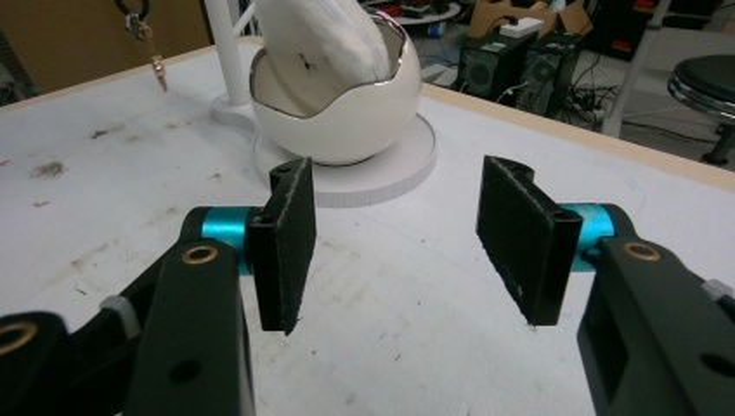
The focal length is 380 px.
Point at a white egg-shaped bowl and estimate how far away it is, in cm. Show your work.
Position in the image: (335, 125)
Endpoints: (259, 120), (418, 73)
Apparent size = √((418 − 259)² + (120 − 73)²) = 166 px
Real size ≈ 12.4 cm
Depth = focal length × real size ÷ apparent size = 380 × 12.4 ÷ 166 = 28.4 cm
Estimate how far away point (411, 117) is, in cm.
29.3
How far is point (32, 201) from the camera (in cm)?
30.7
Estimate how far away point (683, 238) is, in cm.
25.6
